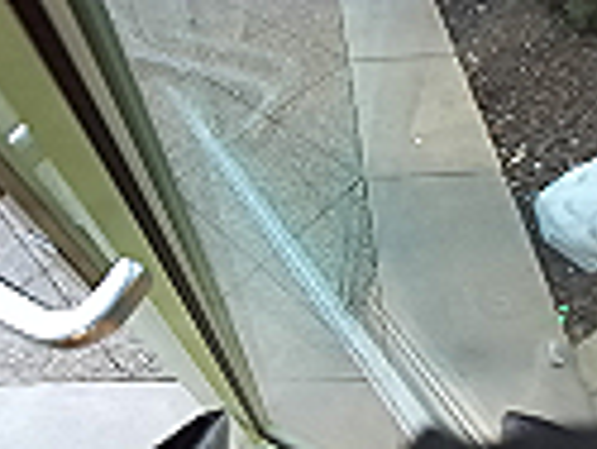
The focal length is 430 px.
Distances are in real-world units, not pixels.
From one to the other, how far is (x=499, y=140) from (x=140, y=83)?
154.5 centimetres

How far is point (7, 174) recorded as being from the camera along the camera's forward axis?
260 mm

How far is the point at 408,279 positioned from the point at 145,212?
3.562 feet

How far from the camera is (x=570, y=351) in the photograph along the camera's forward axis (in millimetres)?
1154

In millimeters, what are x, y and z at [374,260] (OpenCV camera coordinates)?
(234, 110, 1316)

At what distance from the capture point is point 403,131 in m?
1.62

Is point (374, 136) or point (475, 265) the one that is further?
point (374, 136)

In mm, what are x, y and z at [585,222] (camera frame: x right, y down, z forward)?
(805, -7, 1192)

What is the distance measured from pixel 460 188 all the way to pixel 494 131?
319 mm

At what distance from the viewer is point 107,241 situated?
12.54 inches

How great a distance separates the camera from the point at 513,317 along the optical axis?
1.22 m

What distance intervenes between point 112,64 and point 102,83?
0.02m

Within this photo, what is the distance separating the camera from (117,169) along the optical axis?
27.9 centimetres

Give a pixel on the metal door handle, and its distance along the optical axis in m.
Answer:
(35, 308), 0.274 m

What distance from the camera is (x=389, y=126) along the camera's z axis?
1.63 m

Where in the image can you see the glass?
[279, 207]

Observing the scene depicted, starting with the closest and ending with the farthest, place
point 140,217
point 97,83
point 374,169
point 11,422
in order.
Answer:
point 97,83, point 140,217, point 11,422, point 374,169

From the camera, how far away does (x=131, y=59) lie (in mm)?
291

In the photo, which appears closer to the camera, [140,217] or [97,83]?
[97,83]
